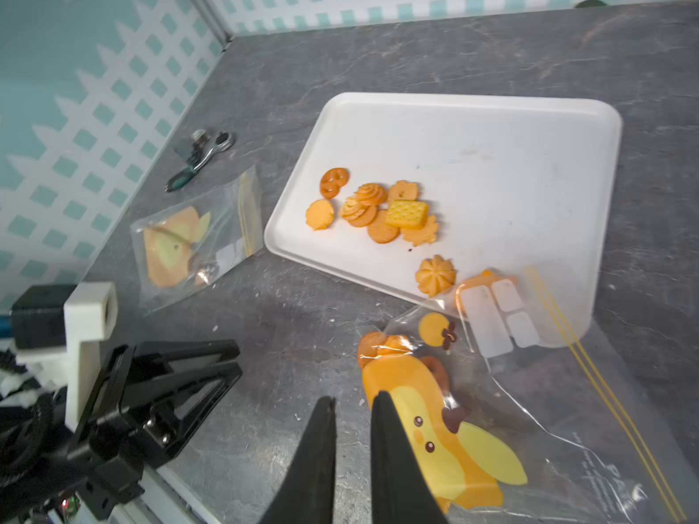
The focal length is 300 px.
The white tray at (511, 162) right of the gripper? Yep.
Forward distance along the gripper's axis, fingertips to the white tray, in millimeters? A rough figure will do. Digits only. 301
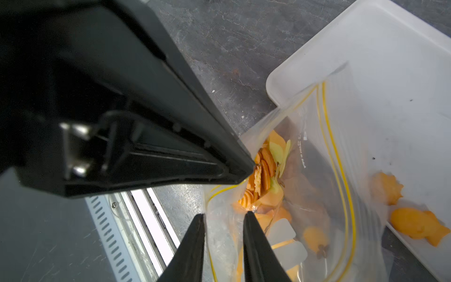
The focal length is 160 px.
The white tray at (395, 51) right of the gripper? Yep.
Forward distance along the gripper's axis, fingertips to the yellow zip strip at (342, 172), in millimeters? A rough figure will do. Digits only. 136
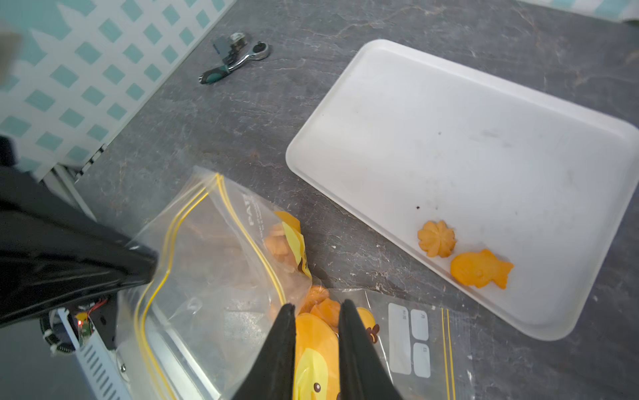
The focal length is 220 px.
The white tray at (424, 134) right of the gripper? Yep.
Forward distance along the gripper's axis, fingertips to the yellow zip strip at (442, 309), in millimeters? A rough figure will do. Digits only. 117
